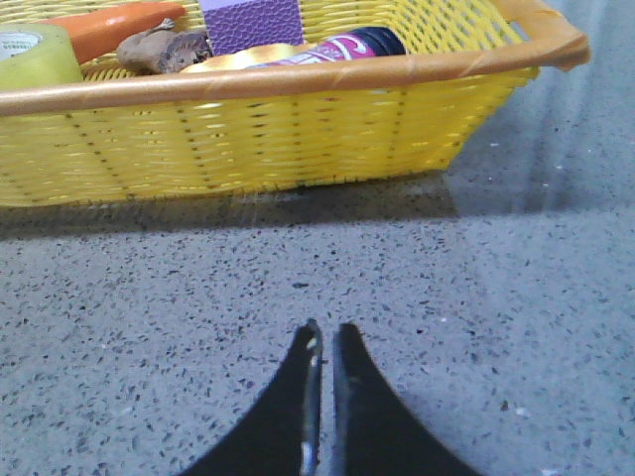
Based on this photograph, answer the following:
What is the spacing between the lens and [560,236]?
0.204 m

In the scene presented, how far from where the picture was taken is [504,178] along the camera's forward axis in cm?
24.0

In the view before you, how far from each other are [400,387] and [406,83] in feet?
0.322

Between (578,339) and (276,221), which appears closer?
(578,339)

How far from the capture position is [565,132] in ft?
0.895

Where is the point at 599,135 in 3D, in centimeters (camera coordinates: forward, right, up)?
(26.7, 15.2, 5.0)

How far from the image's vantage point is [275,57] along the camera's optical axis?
262mm

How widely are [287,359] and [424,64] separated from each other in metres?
0.108

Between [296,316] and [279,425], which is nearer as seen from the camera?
[279,425]

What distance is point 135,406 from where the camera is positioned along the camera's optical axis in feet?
0.511

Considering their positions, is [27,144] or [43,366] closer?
[43,366]

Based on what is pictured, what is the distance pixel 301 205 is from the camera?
0.772 ft

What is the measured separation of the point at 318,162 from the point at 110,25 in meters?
0.257

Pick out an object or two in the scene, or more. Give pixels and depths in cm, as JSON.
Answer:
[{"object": "yellow basket", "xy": [249, 140], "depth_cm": 19.3}, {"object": "dark bottle", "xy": [347, 45], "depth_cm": 23.3}]

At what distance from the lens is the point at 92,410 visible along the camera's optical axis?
0.511ft

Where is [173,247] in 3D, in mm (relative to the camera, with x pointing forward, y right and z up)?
(217, -66, -9)

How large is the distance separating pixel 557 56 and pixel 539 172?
97 millimetres

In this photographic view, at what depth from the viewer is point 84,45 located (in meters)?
0.368
